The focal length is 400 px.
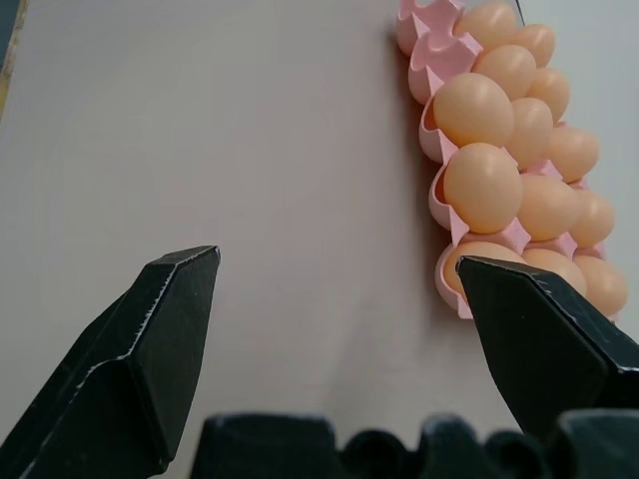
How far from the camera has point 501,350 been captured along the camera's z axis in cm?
8.2

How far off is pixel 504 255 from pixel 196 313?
0.168 meters

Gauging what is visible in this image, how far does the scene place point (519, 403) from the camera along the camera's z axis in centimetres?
7.6

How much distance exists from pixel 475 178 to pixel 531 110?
0.255ft

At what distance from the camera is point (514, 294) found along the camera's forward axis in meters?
0.076

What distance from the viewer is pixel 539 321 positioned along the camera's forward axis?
69mm

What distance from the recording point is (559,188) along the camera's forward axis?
8.88 inches

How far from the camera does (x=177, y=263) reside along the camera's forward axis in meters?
0.074

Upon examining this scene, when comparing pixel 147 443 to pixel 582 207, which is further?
pixel 582 207

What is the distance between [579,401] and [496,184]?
0.157 metres

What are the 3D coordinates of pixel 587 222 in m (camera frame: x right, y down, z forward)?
(0.169, -0.010, 0.243)

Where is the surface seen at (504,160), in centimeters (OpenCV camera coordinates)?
(9.8, -4.1, 20.3)

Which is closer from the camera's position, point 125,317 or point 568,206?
point 125,317

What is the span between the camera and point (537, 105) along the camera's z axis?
9.43 inches

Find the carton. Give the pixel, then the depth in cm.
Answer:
[440, 55], 26.2 cm

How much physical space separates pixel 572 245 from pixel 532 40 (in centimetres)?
15.8

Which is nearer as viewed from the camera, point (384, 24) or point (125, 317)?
point (125, 317)

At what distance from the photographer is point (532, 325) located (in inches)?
2.79
